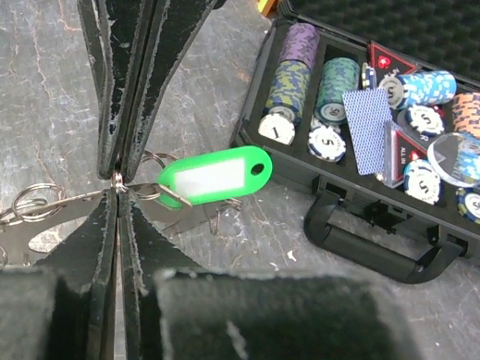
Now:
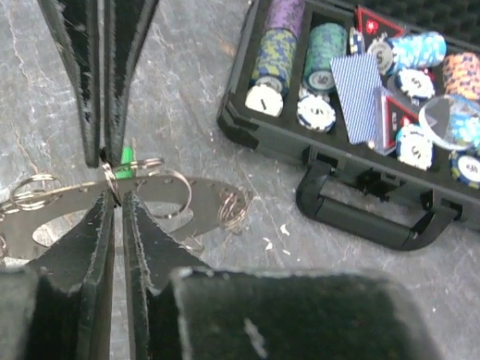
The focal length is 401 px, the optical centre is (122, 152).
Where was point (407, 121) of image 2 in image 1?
[415, 156]
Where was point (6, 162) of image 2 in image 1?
[25, 175]
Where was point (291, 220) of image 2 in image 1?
[298, 247]
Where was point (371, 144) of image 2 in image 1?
[379, 177]
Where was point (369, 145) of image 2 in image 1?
[377, 178]
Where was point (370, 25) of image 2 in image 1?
[382, 61]
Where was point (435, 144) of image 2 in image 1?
[442, 180]
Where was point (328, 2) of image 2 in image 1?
[343, 36]
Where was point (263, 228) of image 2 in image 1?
[270, 252]
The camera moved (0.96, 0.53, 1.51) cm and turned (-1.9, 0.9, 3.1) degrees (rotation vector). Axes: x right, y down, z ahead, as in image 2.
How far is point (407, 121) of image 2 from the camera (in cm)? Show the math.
Match in image 1: (415, 156)
Lens distortion: small
Corrected for the turn = (415, 156) rotated by (1.9, -0.9, -3.1) degrees = (405, 127)
Parallax in y = 127 - 121 = 6 px, too small to triangulate
Depth: about 40.1 cm
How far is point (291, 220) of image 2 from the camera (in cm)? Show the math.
Match in image 1: (298, 247)
Lens distortion: small
Corrected for the turn = (298, 247) rotated by (1.9, -0.9, -3.1) degrees = (294, 223)
Parallax in x = 294 - 291 = 3 px, too small to triangulate
Depth: about 40.3 cm
